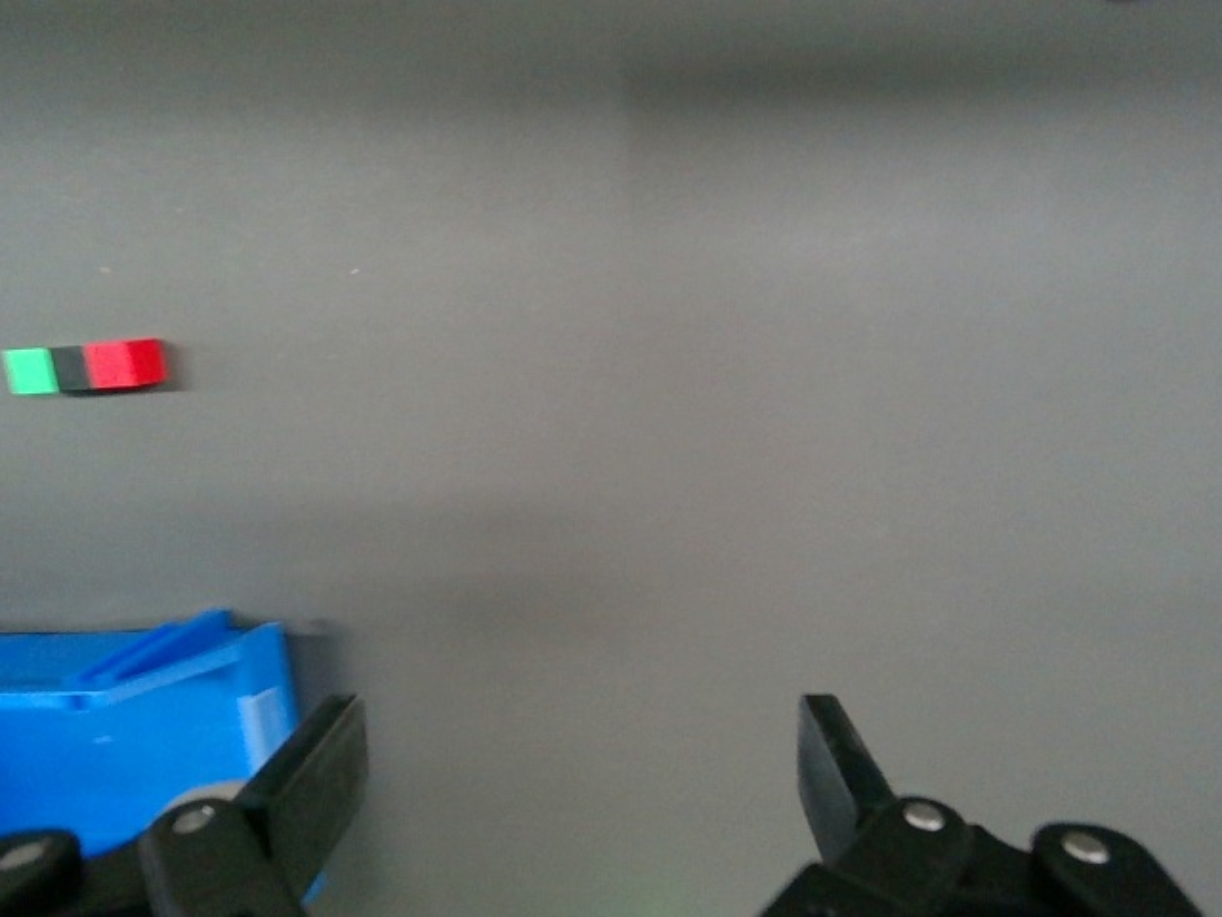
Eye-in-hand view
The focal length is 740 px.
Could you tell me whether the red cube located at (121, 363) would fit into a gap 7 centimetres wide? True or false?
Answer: True
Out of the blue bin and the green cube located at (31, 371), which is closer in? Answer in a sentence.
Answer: The green cube is closest.
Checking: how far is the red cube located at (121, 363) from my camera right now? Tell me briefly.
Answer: Approximately 57.1 centimetres.
